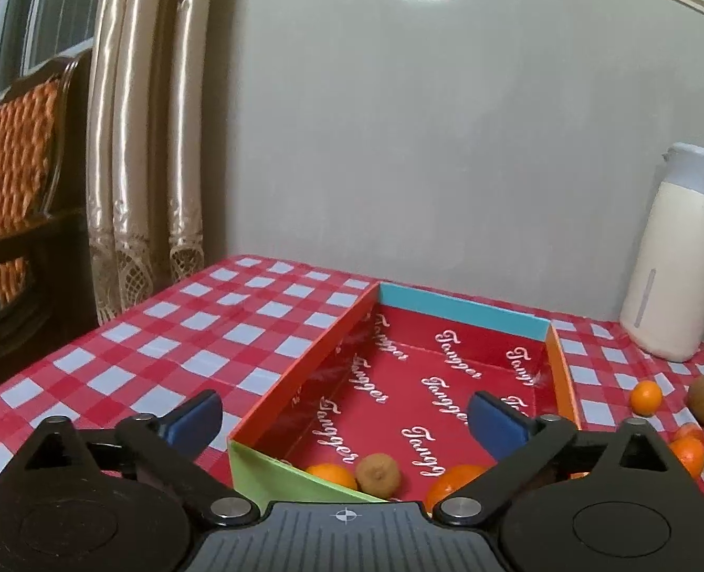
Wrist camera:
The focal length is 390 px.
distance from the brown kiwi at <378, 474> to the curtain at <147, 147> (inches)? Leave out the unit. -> 21.8
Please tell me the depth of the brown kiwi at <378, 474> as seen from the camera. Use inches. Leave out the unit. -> 7.2
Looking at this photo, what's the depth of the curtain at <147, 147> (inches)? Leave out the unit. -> 20.1
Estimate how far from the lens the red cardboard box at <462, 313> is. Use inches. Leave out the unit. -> 13.2
